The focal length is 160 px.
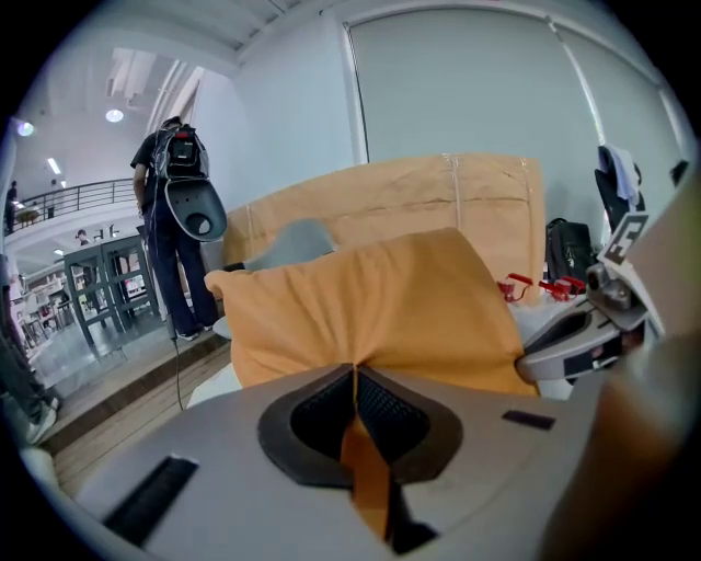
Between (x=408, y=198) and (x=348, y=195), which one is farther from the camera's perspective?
(x=348, y=195)

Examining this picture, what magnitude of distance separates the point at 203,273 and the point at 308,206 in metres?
0.830

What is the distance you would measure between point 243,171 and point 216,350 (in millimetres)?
1278

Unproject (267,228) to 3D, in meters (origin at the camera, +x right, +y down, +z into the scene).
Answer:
(-0.532, -0.332, 0.954)

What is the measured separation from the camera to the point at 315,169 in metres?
0.786

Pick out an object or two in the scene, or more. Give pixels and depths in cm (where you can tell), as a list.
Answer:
- broad tan-orange padded backrest [439,196]: 58.6 cm
- cushion [371,307]

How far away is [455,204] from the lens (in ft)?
1.873

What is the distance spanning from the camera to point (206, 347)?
798 millimetres

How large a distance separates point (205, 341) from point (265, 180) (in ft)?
3.651

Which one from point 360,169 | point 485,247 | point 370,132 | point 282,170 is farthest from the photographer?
point 282,170

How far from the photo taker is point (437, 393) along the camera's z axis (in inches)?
2.62

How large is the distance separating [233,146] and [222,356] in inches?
62.53

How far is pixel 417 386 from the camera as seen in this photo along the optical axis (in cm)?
7.8

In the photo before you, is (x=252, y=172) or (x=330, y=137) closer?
(x=330, y=137)

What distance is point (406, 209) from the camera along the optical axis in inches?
25.63

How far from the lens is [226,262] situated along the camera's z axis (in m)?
1.213

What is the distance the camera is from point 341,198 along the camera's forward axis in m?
0.740

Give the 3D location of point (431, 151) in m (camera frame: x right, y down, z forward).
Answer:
(0.411, -0.675, 0.684)
